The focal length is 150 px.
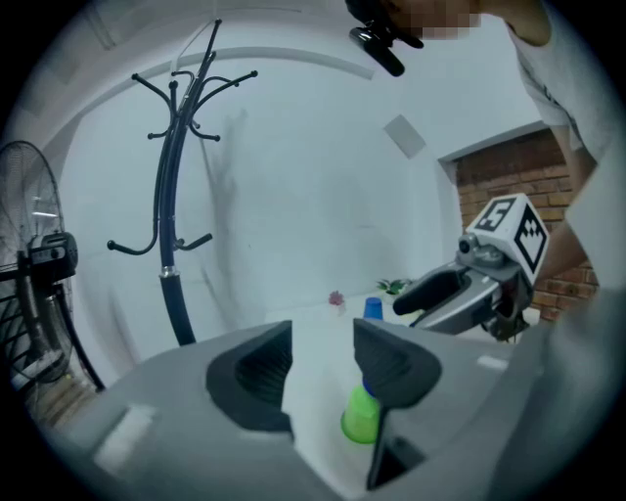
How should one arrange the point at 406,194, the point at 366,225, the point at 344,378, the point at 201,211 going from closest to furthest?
the point at 344,378
the point at 201,211
the point at 366,225
the point at 406,194

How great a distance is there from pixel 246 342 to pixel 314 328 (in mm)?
399

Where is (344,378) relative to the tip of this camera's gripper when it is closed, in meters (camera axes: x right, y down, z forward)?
(0.044, 0.198, 0.120)

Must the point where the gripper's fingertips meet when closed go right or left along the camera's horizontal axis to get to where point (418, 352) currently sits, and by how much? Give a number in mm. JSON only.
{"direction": "right", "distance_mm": 31}

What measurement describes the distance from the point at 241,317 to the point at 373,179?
81.7 cm

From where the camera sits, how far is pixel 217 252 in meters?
0.464

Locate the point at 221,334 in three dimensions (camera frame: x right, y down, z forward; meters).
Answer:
(-0.373, 0.332, 0.465)

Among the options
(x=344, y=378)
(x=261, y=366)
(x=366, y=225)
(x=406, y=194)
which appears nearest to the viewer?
(x=261, y=366)

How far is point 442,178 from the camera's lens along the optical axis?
59.1 cm

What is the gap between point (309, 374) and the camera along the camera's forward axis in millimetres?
245

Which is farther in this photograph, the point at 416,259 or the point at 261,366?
the point at 416,259

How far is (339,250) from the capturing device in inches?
23.59

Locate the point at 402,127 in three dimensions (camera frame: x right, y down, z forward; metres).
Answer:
(0.436, -0.625, 0.573)

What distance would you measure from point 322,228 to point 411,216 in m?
0.518

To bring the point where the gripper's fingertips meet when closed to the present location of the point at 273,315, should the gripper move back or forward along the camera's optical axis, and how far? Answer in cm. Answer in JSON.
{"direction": "forward", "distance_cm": 37.7}

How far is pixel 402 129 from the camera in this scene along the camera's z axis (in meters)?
0.582

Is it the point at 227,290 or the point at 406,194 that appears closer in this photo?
the point at 227,290

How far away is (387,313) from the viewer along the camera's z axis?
1.462ft

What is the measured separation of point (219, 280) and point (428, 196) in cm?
101.4

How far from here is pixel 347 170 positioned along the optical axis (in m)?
0.599

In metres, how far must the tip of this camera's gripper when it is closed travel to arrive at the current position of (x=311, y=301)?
0.487

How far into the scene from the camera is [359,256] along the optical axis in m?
0.626

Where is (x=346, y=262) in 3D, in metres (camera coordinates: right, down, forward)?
(0.120, 0.059, 0.609)

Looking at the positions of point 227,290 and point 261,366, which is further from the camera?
point 227,290

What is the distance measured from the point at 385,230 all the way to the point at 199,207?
78.5cm

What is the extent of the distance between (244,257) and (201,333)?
35.7 centimetres

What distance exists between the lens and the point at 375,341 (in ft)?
0.231
